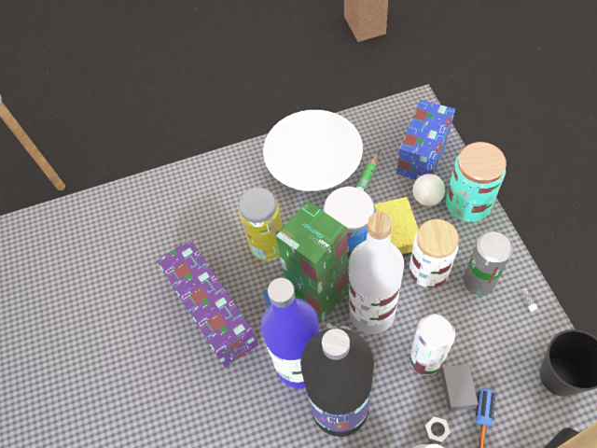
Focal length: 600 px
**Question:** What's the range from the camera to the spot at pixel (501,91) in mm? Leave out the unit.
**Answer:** 2133

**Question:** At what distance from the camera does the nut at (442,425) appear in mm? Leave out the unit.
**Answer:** 881

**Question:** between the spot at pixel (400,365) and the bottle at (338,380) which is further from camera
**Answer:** spot at pixel (400,365)

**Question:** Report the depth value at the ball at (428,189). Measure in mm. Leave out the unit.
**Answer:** 1036

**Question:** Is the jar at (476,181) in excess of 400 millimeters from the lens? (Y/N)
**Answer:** Y.

